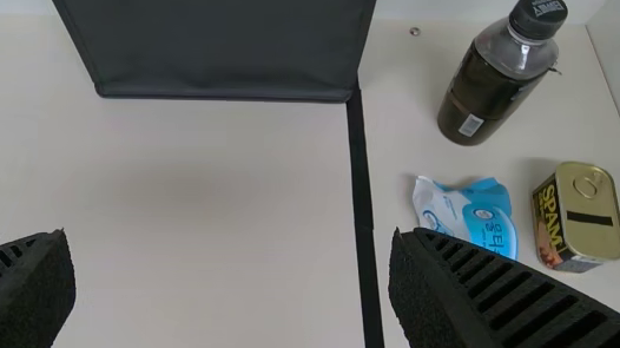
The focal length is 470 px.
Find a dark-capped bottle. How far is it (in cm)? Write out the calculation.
Position in the image: (487, 84)
Endpoints: (440, 130), (565, 3)
Size in pixels = √((565 - 440)² + (130 - 3)²) = 178 px
Actual size ≈ 16.7 cm
Distance from the camera = focal length × actual size / size in pixels = 470 × 16.7 / 178 = 44.1 cm
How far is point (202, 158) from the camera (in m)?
0.50
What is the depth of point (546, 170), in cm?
50.4
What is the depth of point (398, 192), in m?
0.49
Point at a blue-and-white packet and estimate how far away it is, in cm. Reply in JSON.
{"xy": [477, 215], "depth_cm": 41.2}
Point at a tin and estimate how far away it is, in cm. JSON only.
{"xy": [584, 220], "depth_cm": 42.7}
